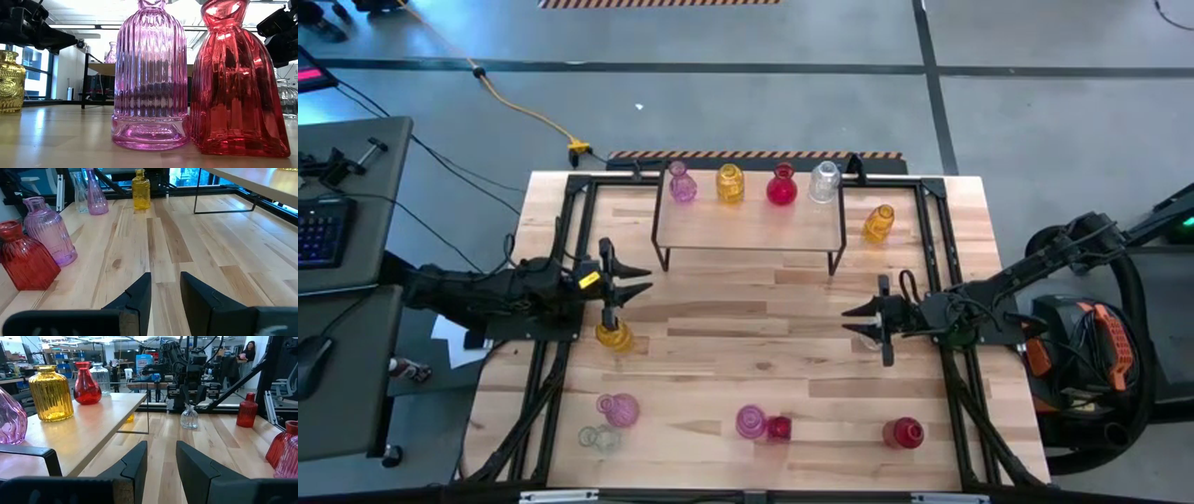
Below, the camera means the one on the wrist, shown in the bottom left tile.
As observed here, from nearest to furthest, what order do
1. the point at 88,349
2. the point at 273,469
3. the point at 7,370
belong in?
the point at 273,469
the point at 7,370
the point at 88,349

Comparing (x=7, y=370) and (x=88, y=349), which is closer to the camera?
(x=7, y=370)

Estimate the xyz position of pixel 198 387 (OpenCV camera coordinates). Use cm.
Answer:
(16.6, -11.5, 51.6)

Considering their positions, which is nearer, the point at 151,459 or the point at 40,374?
the point at 40,374

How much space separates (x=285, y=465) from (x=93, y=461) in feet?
1.420

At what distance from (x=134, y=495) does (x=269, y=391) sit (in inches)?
31.15

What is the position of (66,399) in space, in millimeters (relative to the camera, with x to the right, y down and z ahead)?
(-154, -40, 276)

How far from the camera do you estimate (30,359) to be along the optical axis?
3865mm

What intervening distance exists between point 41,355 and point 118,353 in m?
2.051

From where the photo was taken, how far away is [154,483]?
32.3 cm

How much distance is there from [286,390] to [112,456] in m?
4.000

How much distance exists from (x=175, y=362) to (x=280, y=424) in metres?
0.511

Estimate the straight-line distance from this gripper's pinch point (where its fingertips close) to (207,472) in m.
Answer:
0.049

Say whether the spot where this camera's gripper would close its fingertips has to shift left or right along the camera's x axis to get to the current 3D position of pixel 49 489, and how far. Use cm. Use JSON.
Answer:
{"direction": "left", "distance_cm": 3.3}

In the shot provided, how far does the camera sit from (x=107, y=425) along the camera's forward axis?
0.253m

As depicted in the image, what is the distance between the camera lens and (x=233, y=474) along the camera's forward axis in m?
0.061

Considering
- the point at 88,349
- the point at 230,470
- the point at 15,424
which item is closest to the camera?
the point at 230,470

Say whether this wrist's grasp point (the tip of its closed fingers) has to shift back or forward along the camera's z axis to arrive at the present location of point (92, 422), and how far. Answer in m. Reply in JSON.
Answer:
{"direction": "forward", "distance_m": 0.158}

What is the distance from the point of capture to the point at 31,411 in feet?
10.679

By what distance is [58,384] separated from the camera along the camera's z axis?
25.8 cm

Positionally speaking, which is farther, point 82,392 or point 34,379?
point 82,392

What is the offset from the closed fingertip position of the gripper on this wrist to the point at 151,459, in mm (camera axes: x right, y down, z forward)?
(-7, 82, 296)

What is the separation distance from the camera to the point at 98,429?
24.0cm

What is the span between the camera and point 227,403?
2.531ft

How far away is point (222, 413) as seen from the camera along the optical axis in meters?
0.719

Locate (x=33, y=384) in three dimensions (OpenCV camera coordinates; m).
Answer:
(-0.193, -0.060, 0.246)

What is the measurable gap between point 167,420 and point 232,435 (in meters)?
0.258
